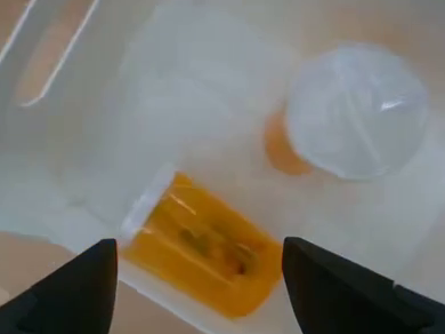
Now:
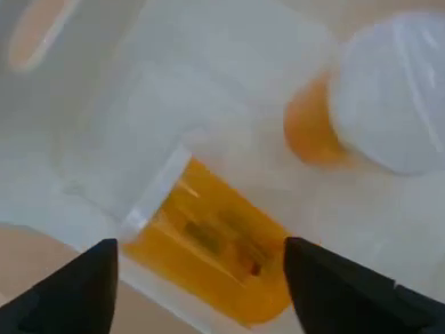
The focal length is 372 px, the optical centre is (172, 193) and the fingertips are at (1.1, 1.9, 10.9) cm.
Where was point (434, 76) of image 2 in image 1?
[367, 101]
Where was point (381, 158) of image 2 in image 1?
[333, 168]
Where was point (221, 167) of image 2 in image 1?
[206, 179]
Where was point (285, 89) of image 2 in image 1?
[263, 106]
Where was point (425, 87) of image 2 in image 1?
[361, 110]
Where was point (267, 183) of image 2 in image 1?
[249, 192]
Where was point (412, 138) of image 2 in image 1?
[354, 153]
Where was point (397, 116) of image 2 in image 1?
[340, 135]
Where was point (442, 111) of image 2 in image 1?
[377, 129]
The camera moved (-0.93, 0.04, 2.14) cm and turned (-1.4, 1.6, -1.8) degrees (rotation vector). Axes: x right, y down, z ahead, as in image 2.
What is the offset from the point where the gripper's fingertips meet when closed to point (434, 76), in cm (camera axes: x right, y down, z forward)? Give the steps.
Match in image 1: (367, 101)
Lens distortion: small
Without the rotation = (367, 101) rotated by (1.4, -1.6, 1.8) degrees = (358, 99)
Disparity in x = 358 − 434 = -76 px
Pixels from centre = 358 − 172 = 186 px
Depth = (focal length × move right − pixels from centre × move ahead) ÷ disparity = (372 × (-0.93) − 186 × 2.14) ÷ (-76) = (-345.96 − 398.04) ÷ (-76) = -744 ÷ (-76) = 9.8 cm
Right of the camera = (x − centre x) × depth ÷ focal length = (434 − 172) × 9.8 ÷ 372 = 6.9 cm
Down from the camera = (y − centre y) × depth ÷ focal length = (76 − 193) × 9.8 ÷ 372 = -3.1 cm
Offset = (right, down, depth) − fingertips = (6.9, -3.1, 9.8) − (1.1, 1.9, 10.9) = (5.8, -5.0, -1.1) cm
Between the fingers? no
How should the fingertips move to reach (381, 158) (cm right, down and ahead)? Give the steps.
Match in image 1: (333, 168)
Lens distortion: small
Without the rotation = (333, 168) rotated by (1.4, -1.6, 1.8) degrees = (322, 164)
Disparity in x = 322 − 381 = -59 px
Pixels from centre = 322 − 172 = 150 px
Depth = (focal length × move right − pixels from centre × move ahead) ÷ disparity = (372 × (-0.93) − 150 × 2.14) ÷ (-59) = (-345.96 − 321) ÷ (-59) = -666.96 ÷ (-59) = 11.3 cm
Right of the camera = (x − centre x) × depth ÷ focal length = (381 − 172) × 11.3 ÷ 372 = 6.3 cm
Down from the camera = (y − centre y) × depth ÷ focal length = (158 − 193) × 11.3 ÷ 372 = -1.1 cm
Offset = (right, down, depth) − fingertips = (6.3, -1.1, 11.3) − (1.1, 1.9, 10.9) = (5.2, -3.0, 0.4) cm
Between the fingers? no
